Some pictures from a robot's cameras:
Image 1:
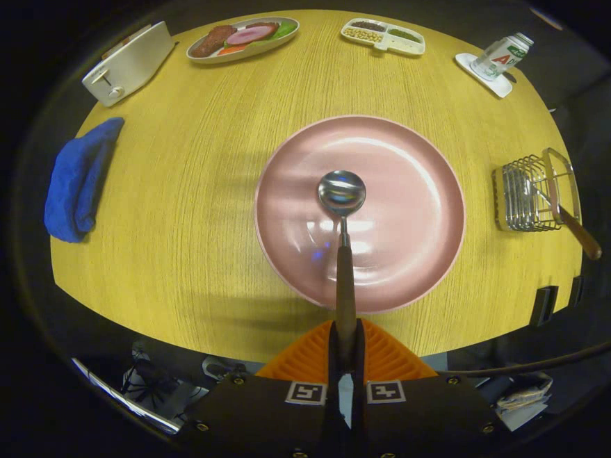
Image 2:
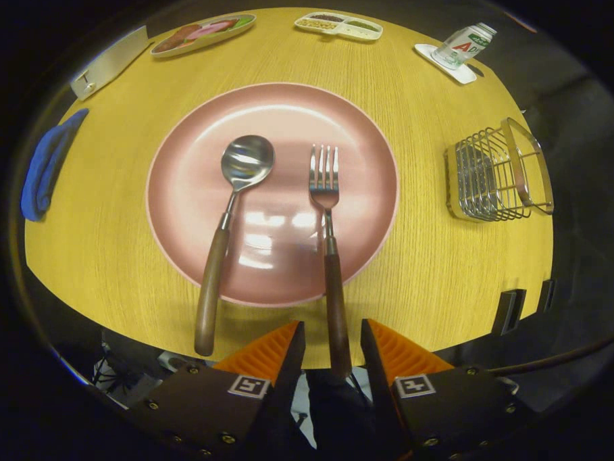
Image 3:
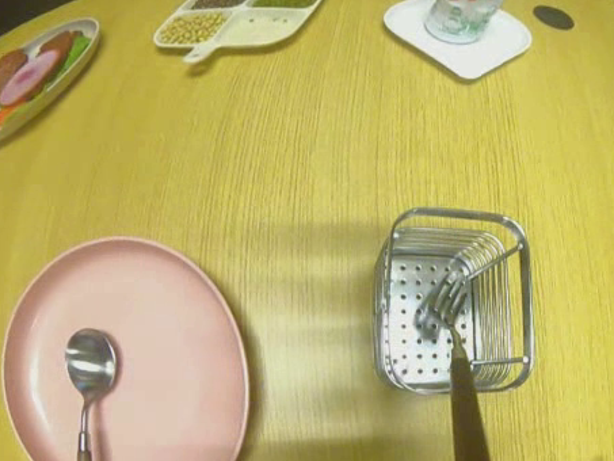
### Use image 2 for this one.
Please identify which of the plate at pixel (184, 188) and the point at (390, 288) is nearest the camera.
The plate at pixel (184, 188)

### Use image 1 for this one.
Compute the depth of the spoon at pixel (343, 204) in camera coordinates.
19.5 cm

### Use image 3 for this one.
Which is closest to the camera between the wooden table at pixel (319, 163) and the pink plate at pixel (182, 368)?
The pink plate

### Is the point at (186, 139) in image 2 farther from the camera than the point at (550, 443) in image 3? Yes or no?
No

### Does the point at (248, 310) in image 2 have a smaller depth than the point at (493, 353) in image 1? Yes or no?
Yes

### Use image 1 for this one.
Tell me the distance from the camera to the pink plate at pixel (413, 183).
21.1 cm

